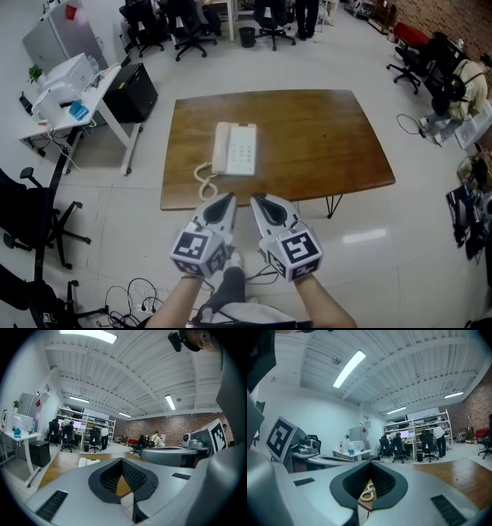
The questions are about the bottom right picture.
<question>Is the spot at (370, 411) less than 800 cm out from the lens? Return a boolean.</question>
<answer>True</answer>
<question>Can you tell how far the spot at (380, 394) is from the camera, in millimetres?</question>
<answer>2640</answer>
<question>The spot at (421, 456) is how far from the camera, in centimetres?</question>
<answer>178.6</answer>
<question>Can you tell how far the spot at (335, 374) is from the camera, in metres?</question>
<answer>1.430</answer>
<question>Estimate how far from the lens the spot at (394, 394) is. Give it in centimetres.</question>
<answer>248.3</answer>
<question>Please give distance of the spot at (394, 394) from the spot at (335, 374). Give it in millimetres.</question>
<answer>2307</answer>
